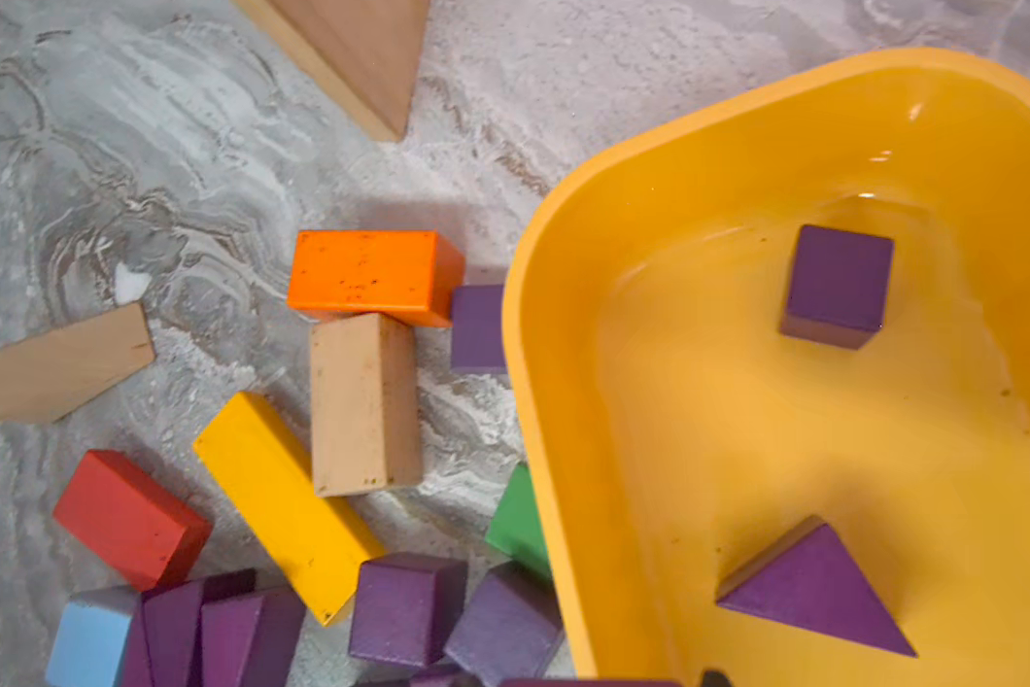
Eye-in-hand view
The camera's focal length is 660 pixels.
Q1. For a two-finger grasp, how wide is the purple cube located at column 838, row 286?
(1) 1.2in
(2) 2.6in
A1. 1

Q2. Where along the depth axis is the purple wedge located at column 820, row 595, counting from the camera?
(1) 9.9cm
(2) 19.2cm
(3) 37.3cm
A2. 2

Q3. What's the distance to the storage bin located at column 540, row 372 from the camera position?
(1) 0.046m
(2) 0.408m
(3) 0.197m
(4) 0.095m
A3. 3

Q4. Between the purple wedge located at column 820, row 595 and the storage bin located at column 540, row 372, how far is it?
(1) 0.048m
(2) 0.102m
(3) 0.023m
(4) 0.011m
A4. 2

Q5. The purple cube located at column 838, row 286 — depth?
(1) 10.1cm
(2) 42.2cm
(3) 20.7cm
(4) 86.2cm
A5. 3

